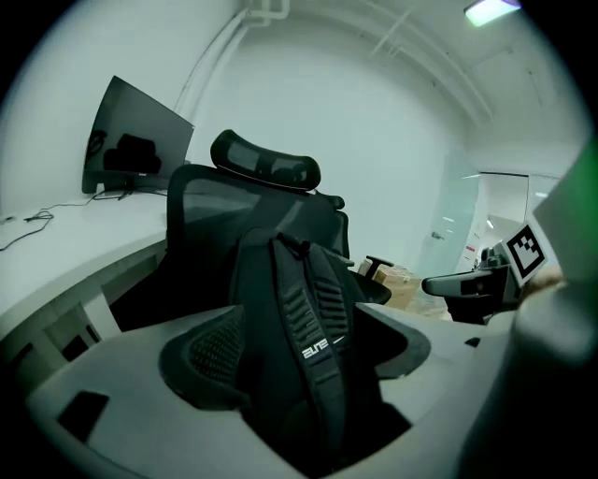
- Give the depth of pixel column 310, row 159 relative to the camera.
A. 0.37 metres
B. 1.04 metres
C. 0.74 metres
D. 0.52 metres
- D. 0.52 metres
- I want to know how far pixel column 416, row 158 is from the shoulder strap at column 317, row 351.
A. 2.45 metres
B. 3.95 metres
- A. 2.45 metres
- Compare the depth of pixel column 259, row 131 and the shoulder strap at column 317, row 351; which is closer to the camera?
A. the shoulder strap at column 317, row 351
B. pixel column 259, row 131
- A. the shoulder strap at column 317, row 351
